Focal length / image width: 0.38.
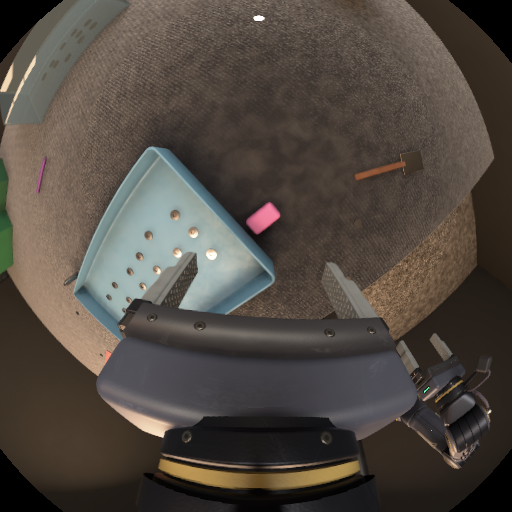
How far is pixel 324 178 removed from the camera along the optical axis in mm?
374

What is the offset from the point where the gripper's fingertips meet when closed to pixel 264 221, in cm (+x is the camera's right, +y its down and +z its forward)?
(1.3, -8.2, 23.3)

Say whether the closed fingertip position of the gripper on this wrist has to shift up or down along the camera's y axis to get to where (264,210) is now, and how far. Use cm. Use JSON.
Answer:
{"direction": "up", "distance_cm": 10.3}

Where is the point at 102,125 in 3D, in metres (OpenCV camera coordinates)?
(-0.402, -0.342, 0.307)

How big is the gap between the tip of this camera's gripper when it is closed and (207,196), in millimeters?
256

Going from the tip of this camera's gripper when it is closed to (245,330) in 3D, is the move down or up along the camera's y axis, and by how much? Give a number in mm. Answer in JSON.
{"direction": "down", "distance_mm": 18}

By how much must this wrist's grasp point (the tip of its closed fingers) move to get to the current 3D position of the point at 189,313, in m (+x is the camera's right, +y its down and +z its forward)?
(-0.031, 0.013, -0.090)

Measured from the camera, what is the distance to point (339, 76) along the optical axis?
26.6 cm

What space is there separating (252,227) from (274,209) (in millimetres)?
60

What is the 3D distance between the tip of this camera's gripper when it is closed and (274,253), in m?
0.290

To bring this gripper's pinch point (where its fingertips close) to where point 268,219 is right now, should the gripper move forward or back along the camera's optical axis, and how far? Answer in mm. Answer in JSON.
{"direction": "forward", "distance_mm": 231}

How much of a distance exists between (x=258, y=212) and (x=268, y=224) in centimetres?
3.3

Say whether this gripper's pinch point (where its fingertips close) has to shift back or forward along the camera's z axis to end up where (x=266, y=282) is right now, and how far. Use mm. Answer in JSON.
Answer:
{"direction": "forward", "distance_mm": 253}

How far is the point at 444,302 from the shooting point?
57.12 inches

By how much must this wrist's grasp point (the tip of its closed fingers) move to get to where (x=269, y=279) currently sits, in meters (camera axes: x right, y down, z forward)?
(0.025, 0.041, 0.254)

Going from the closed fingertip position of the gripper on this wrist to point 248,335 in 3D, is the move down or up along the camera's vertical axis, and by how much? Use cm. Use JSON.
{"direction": "down", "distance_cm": 1.9}

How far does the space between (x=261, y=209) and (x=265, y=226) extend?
37mm

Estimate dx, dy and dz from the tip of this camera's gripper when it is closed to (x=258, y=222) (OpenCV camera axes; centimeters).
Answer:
(0.1, -8.0, 23.4)

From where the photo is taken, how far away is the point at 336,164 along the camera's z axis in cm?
35.9

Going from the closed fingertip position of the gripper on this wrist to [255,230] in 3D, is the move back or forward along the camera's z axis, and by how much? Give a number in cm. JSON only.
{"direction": "forward", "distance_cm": 24.2}
